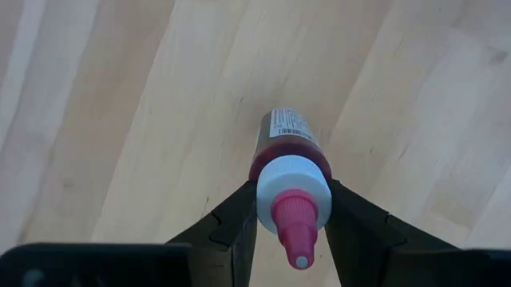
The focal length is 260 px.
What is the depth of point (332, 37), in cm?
18.3
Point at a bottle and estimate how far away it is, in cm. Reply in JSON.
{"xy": [290, 168], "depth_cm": 8.8}
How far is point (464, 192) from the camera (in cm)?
20.5
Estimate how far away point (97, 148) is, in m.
0.187
